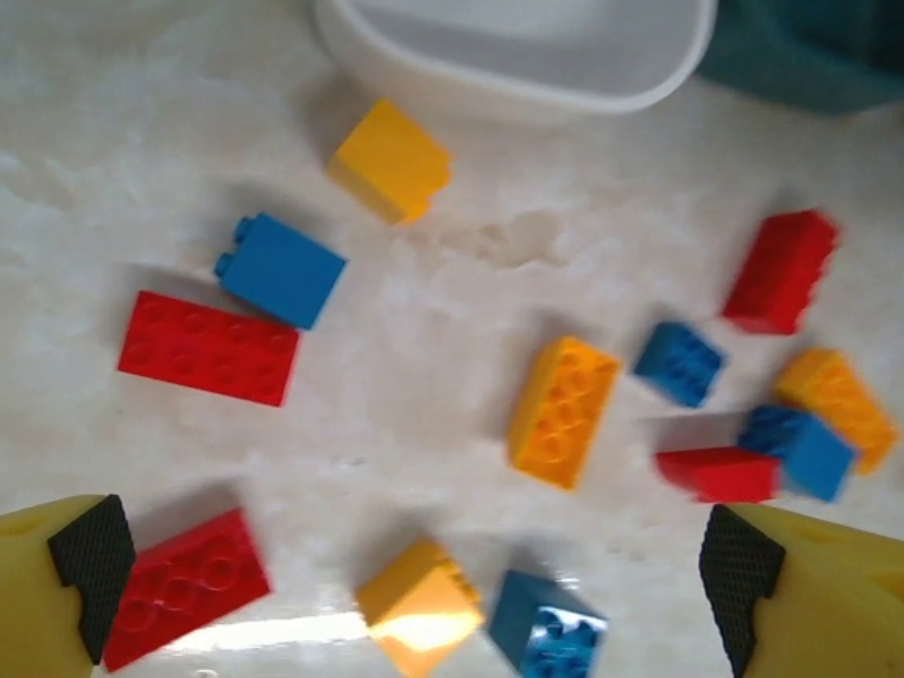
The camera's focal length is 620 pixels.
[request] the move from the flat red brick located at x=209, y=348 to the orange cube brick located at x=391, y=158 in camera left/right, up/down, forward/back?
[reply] 0.069 m to the right, 0.075 m up, 0.010 m forward
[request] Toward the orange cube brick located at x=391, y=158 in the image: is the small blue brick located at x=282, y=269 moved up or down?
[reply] up
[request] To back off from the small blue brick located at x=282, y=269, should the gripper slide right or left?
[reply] right
